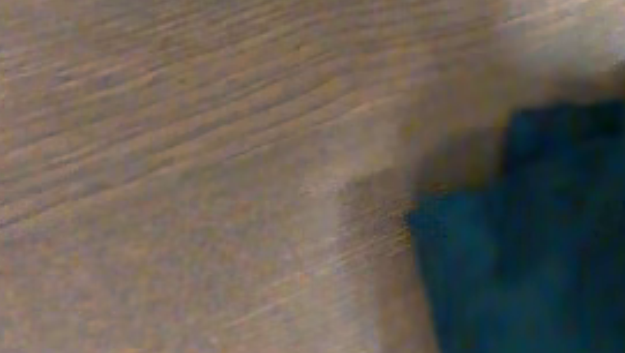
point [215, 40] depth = 12.3 in.
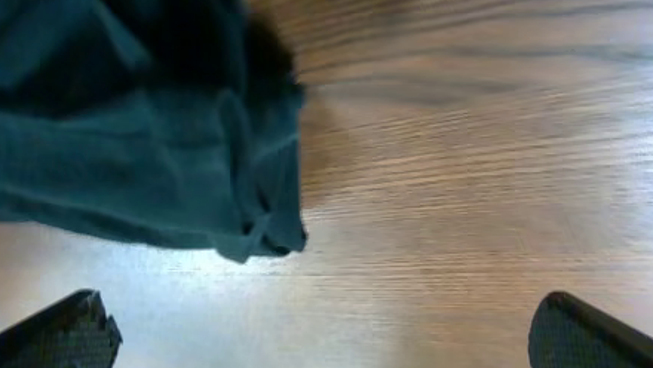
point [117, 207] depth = 8.5 in.
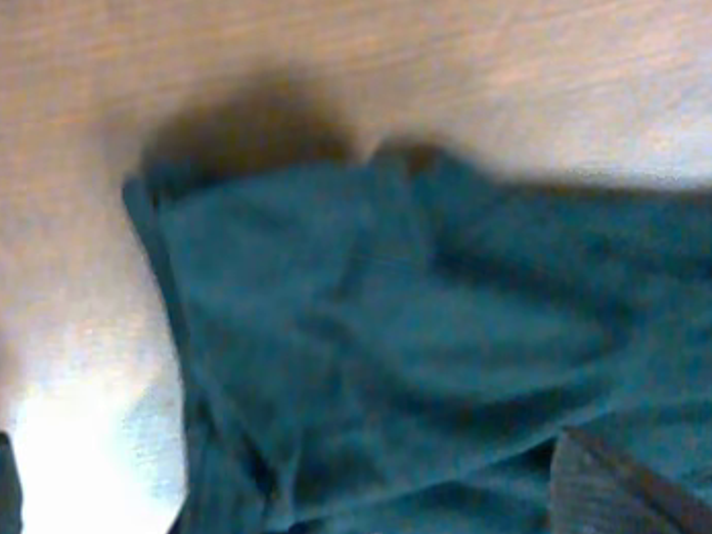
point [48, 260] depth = 9.1 in.
